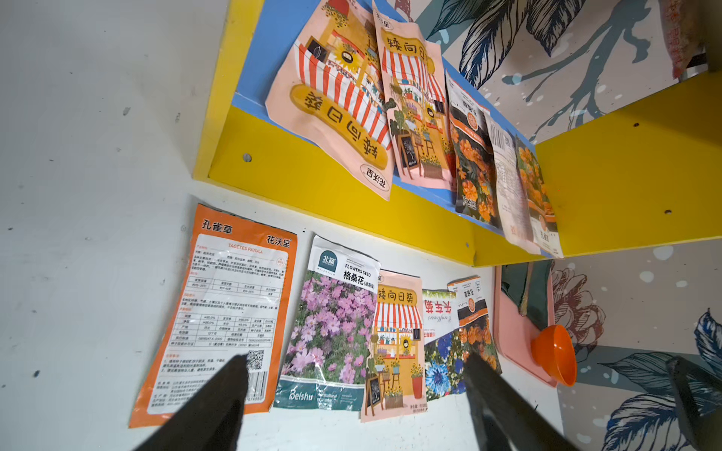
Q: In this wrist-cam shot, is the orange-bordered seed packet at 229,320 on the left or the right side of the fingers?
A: Left
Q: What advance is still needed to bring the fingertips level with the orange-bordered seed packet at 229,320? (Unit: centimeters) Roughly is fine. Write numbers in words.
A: Eleven centimetres
